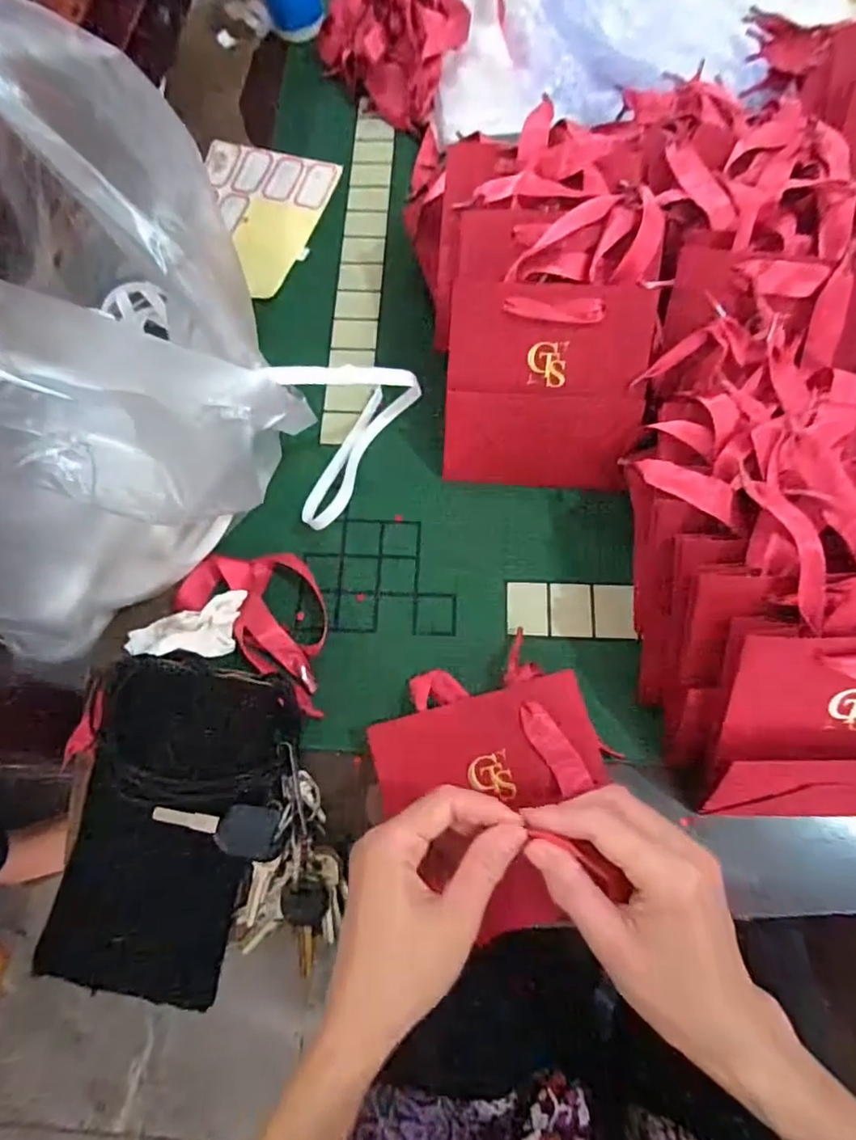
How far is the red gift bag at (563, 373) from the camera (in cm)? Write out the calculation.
Edge pixels: (446, 385), (645, 385)
Real size ≈ 14.3 cm
Size in the image = 645 - 446 = 199 px
Focal length ≈ 590 px
Distance from the camera = focal length × real size / size in the image = 590 × 14.3 / 199 = 42.4 cm
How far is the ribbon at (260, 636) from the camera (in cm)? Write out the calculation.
Edge pixels: (174, 596), (322, 716)
Real size ≈ 13.6 cm
Size in the image = √((322 - 174)² + (716 - 596)²) = 191 px
Distance from the camera = focal length × real size / size in the image = 590 × 13.6 / 191 = 42.0 cm
